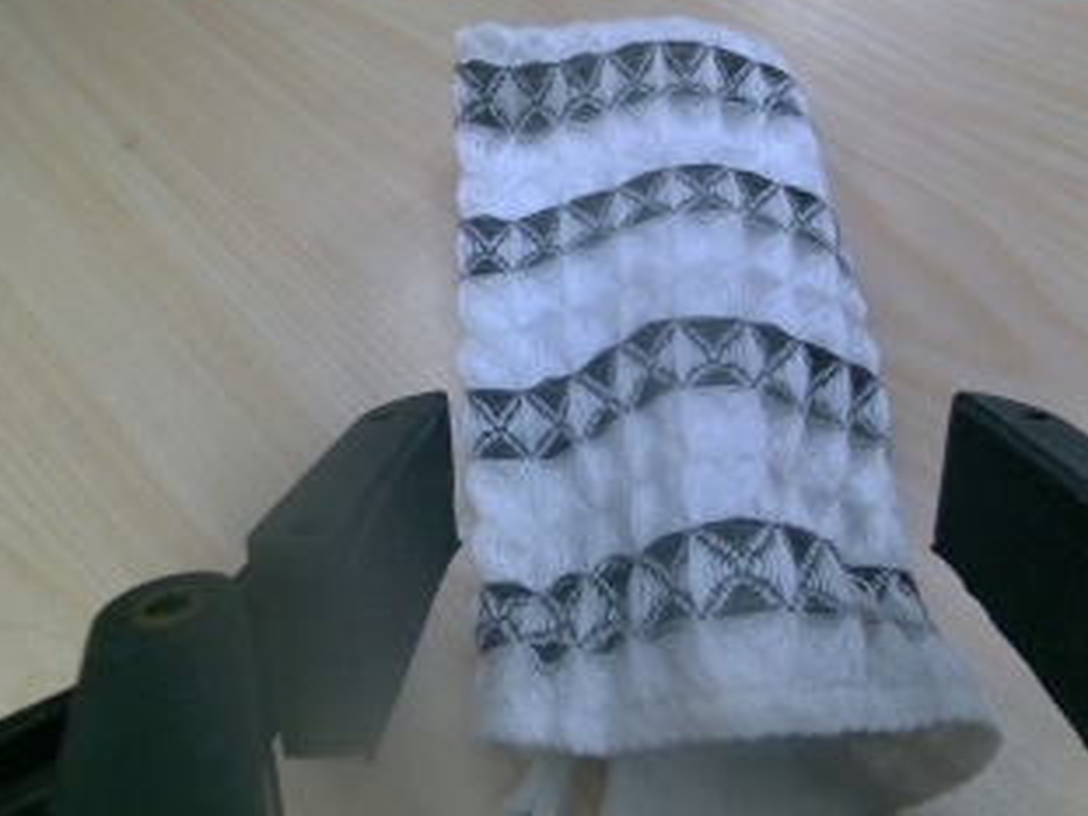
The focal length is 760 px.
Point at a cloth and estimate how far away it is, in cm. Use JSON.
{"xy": [708, 642], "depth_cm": 8.7}
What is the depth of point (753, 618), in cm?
8.8
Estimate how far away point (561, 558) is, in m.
0.113
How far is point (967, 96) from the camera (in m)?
0.188
